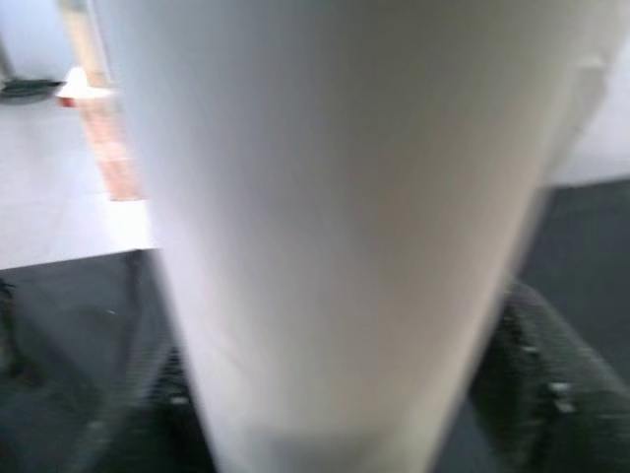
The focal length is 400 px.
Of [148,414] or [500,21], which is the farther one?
[148,414]

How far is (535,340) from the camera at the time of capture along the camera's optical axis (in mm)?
62

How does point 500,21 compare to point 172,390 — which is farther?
point 172,390

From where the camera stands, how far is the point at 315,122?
0.040m

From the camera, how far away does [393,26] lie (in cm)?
3.6

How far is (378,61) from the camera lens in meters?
0.038

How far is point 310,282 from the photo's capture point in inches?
1.97

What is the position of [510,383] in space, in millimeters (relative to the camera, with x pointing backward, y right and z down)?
(-65, 32, 25)

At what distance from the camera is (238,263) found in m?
0.051

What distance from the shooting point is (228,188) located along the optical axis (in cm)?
4.5

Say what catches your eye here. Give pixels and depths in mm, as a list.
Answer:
- leg (334, 197): 44 mm

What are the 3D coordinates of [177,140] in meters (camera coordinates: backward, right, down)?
(-0.045, -0.015, -0.010)

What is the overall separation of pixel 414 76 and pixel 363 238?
18 mm

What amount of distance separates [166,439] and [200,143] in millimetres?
45

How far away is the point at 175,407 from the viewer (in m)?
0.060

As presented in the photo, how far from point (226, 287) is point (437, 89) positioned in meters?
0.035

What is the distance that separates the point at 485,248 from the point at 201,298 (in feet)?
0.128
